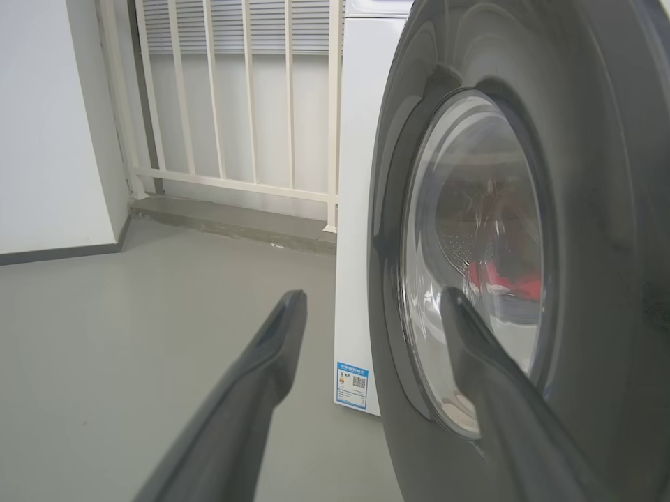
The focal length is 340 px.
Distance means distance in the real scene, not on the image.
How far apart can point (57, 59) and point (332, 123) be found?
97.7cm

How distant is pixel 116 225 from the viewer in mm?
1563

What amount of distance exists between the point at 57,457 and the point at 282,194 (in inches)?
47.28

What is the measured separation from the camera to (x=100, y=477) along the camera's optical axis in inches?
23.46

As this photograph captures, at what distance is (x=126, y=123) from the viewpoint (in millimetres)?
1649

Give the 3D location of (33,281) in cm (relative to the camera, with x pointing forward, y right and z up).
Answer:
(132.1, -110.0, -11.2)

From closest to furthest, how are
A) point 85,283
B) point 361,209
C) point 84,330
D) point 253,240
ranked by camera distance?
point 361,209
point 84,330
point 85,283
point 253,240

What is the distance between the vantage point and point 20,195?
1.371m

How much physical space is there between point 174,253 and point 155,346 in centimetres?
70.3

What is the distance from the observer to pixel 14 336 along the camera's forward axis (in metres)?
0.996

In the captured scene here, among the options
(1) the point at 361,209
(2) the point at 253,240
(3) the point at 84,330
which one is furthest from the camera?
(2) the point at 253,240

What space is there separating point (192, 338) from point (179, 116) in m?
1.103

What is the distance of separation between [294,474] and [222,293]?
2.517ft

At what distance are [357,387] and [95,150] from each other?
4.554ft

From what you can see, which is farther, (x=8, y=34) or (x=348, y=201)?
(x=8, y=34)

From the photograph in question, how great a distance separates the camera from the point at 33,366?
0.878 metres

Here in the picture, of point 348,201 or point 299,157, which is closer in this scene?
point 348,201

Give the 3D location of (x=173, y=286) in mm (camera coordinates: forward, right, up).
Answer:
(1291, -582, -134)

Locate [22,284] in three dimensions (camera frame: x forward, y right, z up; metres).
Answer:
(1.299, -1.123, -0.123)

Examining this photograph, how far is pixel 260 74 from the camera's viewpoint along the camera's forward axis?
4.796ft

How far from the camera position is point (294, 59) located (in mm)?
1387

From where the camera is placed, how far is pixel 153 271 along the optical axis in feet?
4.643

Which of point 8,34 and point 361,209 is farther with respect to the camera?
point 8,34
